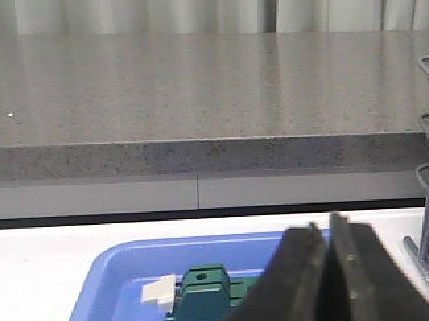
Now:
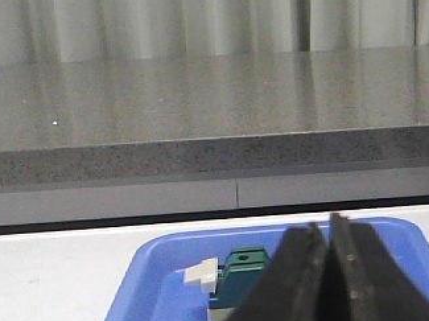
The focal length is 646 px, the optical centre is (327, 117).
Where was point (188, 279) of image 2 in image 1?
[145, 298]
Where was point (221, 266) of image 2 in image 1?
[179, 283]
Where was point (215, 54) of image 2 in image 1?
[179, 33]
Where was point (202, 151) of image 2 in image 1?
[163, 152]
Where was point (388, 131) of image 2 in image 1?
[350, 137]
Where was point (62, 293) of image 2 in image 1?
[17, 302]
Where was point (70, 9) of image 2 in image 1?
out of view
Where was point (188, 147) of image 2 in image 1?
[148, 148]
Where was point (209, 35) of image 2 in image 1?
[173, 13]
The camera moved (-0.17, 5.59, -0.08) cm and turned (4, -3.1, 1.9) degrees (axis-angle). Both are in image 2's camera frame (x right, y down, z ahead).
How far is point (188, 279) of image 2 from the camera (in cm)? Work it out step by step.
Match in image 1: (145, 298)
Lens distortion: small
With the camera's turn undone = (145, 298) rotated by (-4, 3.1, -1.9) degrees = (185, 350)
Parallax in y = 350 - 279 = 71 px
Pixels from centre = 350 - 117 = 233 px
Depth = (focal length × move down - pixels from centre × move ahead) / parallax = (646 × 5.59 - 233 × (-0.08)) / 71 = (3611.14 - (-18.64)) / 71 = 3629.78 / 71 = 51.1 cm
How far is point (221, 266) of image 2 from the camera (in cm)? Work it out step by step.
Match in image 1: (179, 283)
Lens distortion: small
With the camera's turn undone = (179, 283) rotated by (-4, 3.1, -1.9) degrees = (219, 334)
Parallax in y = 334 - 266 = 68 px
Pixels from centre = 334 - 117 = 217 px
Depth = (focal length × move down - pixels from centre × move ahead) / parallax = (646 × 5.59 - 217 × (-0.08)) / 68 = (3611.14 - (-17.36)) / 68 = 3628.5 / 68 = 53.4 cm
